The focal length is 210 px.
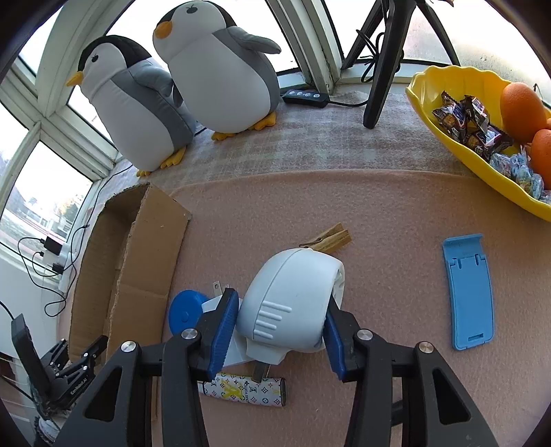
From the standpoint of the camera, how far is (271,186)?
0.201 metres

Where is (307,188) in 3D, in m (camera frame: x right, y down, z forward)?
(0.027, -0.044, 0.184)

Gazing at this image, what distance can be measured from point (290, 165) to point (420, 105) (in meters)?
0.138

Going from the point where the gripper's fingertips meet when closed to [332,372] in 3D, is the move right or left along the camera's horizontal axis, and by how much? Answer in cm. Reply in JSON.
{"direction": "right", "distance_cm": 3.6}

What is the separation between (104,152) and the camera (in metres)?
0.483

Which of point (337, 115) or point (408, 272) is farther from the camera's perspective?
point (337, 115)

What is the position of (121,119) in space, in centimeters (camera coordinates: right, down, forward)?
(-25.0, -19.1, 23.2)

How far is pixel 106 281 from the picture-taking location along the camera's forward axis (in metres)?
0.246

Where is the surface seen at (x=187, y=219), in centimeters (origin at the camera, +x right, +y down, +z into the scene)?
(-10.1, -2.1, 22.4)

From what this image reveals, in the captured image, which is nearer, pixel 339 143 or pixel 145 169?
pixel 339 143

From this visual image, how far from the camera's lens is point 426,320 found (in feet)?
0.348

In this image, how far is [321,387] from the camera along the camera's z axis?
0.115 m

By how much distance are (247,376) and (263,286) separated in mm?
83

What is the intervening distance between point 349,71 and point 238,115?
17.3 centimetres

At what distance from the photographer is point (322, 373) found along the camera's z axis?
0.119 metres

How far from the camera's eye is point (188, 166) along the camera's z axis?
0.290m

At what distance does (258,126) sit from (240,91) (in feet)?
0.189

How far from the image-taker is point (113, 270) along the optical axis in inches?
10.17

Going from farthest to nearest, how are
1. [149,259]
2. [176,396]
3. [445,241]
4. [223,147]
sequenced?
[223,147]
[149,259]
[445,241]
[176,396]

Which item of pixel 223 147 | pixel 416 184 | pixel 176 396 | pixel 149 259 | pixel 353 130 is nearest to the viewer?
pixel 176 396

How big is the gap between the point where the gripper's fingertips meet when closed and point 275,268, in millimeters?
31

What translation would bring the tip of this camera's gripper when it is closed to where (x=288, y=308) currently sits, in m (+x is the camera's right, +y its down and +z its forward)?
(0.004, -0.004, -0.034)

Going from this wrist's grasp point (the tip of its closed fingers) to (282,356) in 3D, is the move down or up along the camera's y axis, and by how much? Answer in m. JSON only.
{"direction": "down", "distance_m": 0.028}

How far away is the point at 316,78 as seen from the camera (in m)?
0.220

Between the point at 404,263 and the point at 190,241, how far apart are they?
0.203 meters

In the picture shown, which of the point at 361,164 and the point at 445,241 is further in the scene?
the point at 361,164

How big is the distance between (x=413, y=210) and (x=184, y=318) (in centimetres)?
20.7
